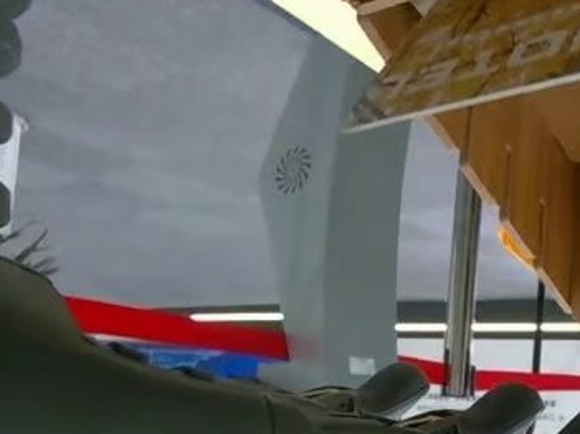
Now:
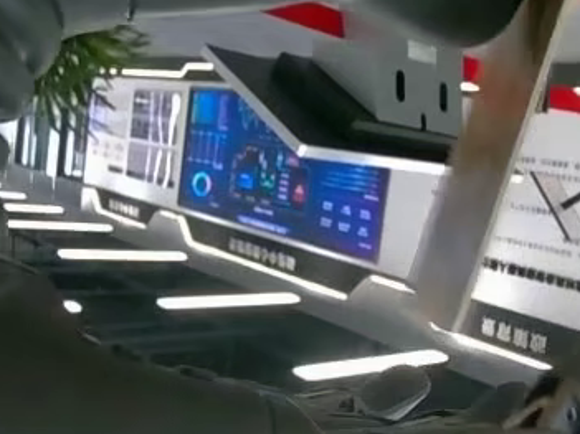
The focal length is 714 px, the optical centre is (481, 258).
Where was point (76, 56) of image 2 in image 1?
out of view
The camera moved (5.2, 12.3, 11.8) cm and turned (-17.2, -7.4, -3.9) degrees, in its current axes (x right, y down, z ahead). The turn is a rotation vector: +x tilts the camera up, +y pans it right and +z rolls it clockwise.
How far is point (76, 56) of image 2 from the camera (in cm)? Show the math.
Match in image 1: out of view, so can't triangulate
Estimated depth ≈ 257.2 cm
